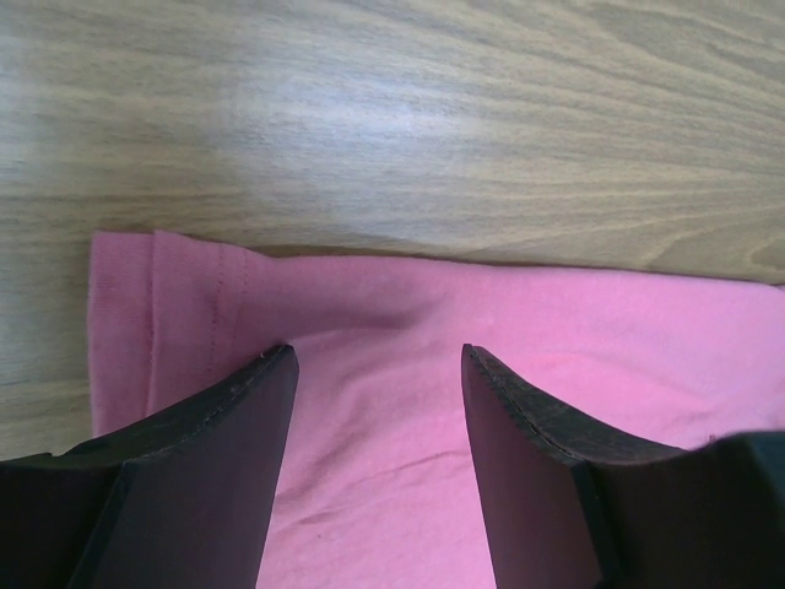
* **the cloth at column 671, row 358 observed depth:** 11.0 inches
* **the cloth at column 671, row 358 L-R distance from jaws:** 6.6 inches right
